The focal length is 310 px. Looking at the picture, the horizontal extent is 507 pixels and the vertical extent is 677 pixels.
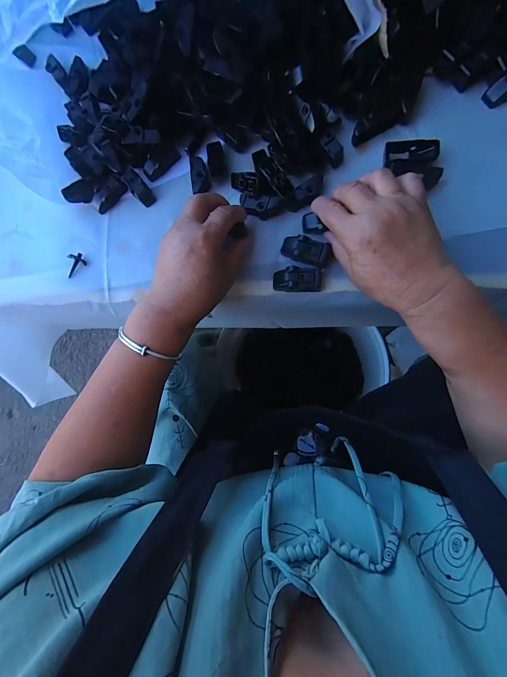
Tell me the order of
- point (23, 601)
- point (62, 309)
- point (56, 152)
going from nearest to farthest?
1. point (23, 601)
2. point (56, 152)
3. point (62, 309)

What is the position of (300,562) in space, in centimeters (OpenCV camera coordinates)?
(3.2, 15.1, 20.7)

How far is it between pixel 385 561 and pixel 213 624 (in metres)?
0.111

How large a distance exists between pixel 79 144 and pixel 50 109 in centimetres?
11.3

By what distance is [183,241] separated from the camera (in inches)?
10.83

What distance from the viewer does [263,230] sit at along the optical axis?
34.2cm

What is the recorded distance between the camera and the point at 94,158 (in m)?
0.366

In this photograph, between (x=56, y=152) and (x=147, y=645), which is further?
(x=56, y=152)

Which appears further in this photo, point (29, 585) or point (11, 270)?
point (11, 270)

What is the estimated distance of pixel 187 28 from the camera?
1.044ft

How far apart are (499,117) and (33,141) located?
0.529 m

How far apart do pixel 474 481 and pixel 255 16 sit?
0.459 m

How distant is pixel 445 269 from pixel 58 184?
1.428 feet

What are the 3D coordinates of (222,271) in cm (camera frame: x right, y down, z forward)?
(-3.0, -6.4, 29.5)

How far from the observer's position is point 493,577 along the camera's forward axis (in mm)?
168

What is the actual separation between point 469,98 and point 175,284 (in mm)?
363

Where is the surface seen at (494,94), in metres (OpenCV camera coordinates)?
(0.246, -0.249, 0.314)

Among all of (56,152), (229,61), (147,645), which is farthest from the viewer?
(56,152)

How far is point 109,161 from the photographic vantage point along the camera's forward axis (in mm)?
366

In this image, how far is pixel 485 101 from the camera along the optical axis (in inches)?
12.63

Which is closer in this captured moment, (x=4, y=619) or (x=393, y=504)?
(x=4, y=619)

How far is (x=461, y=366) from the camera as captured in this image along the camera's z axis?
0.256 metres

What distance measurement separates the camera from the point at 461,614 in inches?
6.80
